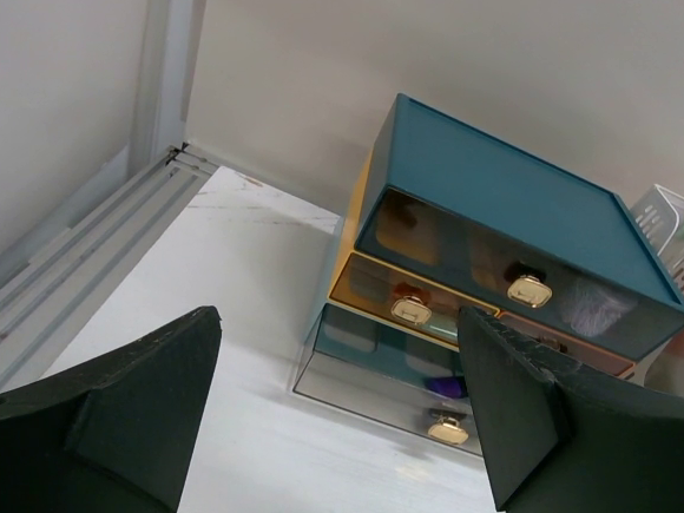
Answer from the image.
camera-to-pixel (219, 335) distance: 0.155 m
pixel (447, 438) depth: 0.460 m
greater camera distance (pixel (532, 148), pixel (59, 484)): pixel (532, 148)
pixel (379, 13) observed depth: 0.598 m
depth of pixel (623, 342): 0.459 m
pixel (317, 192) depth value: 0.765 m
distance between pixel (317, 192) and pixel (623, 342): 0.487 m
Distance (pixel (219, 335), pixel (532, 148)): 0.627 m
